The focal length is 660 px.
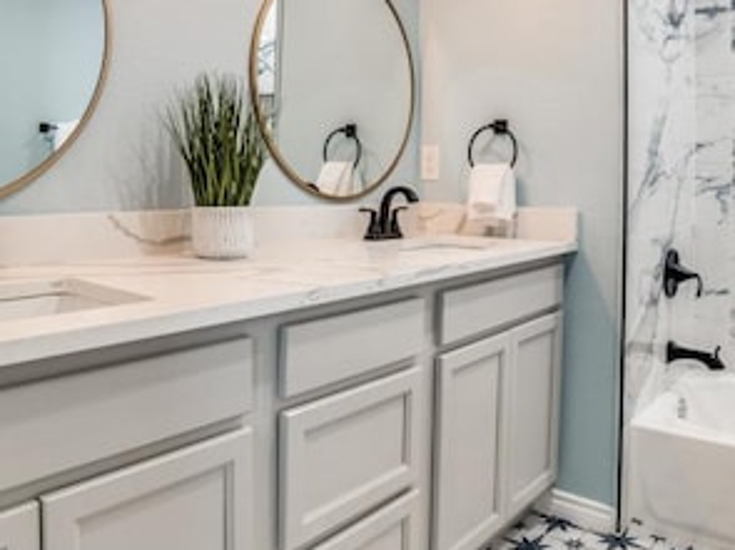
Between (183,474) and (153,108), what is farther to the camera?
(153,108)

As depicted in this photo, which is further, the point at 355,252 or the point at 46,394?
the point at 355,252

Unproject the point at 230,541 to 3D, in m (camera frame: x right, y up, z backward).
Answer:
(-0.22, -0.43, -1.20)

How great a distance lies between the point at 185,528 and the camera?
113cm

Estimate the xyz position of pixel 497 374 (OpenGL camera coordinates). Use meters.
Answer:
(0.36, -0.26, -1.85)

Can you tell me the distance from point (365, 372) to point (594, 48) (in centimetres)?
130

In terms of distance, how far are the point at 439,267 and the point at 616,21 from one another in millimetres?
1071

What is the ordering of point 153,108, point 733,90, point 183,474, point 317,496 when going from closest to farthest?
point 183,474
point 317,496
point 153,108
point 733,90

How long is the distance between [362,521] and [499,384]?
1.88 ft

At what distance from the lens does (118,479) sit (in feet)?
3.35

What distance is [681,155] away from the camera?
96.0 inches

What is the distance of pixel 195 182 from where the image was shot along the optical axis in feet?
5.29

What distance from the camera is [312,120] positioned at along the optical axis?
2047mm

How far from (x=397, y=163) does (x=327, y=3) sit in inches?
24.4

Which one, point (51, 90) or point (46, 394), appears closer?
point (46, 394)

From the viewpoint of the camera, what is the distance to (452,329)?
1.66 metres

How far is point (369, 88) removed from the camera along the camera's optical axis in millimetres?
2218

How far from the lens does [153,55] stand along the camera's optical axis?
63.1 inches

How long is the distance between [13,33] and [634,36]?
1.72 m

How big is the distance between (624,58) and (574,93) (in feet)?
0.61

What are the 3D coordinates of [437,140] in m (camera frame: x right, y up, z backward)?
(0.26, 0.51, -2.41)

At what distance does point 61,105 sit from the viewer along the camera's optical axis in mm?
1455

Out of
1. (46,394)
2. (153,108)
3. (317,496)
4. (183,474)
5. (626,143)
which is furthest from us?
(626,143)
